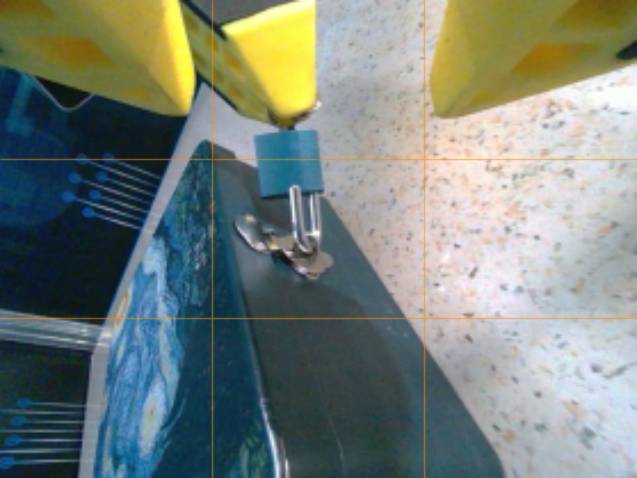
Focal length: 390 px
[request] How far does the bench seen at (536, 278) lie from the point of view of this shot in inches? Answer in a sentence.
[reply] The camera is 4.5 inches from the bench seen at (536, 278).
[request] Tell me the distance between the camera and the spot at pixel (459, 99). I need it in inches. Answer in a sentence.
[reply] I'd estimate 3.1 inches.
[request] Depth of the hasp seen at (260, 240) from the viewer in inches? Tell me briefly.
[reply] Looks like 5.0 inches.
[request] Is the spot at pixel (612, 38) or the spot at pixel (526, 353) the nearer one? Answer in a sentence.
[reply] The spot at pixel (612, 38) is closer.
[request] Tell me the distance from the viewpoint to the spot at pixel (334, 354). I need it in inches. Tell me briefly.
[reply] 4.0 inches, roughly.
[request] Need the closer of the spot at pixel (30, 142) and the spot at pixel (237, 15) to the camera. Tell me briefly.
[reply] Looks like the spot at pixel (237, 15).
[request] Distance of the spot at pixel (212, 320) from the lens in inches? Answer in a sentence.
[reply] I'd say 4.2 inches.
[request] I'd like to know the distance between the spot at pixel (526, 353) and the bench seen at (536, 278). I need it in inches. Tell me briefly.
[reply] Just about 0.9 inches.
